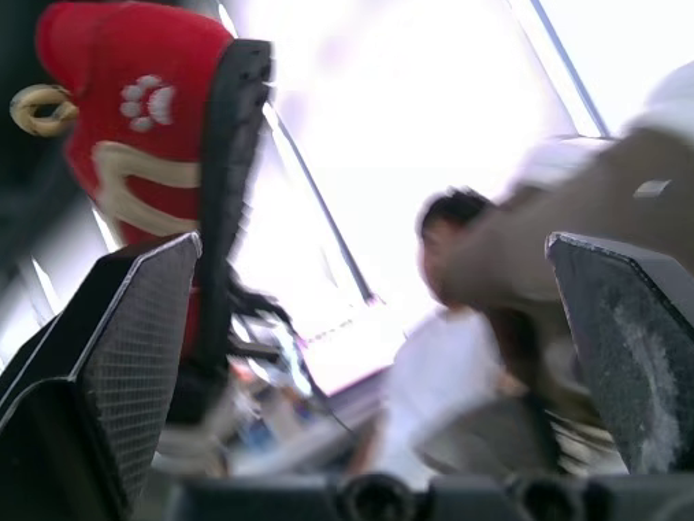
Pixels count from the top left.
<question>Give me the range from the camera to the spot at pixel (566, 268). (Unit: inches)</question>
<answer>4.1 in</answer>
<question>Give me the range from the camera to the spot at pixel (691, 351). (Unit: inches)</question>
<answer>2.5 in</answer>
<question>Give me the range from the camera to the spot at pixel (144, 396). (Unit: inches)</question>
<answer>3.0 in</answer>
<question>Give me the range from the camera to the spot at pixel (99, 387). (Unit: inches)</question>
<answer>2.5 in</answer>
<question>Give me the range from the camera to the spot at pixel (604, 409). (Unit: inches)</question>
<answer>3.4 in</answer>
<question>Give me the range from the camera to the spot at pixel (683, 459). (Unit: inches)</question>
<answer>2.6 in</answer>
